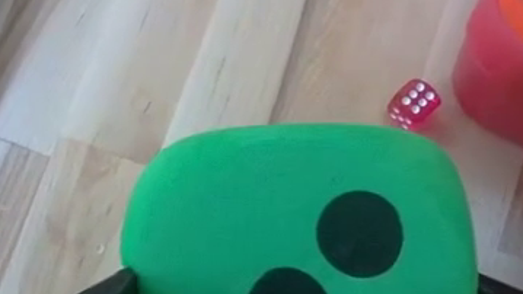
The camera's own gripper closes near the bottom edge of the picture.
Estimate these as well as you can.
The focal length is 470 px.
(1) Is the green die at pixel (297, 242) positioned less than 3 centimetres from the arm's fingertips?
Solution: yes
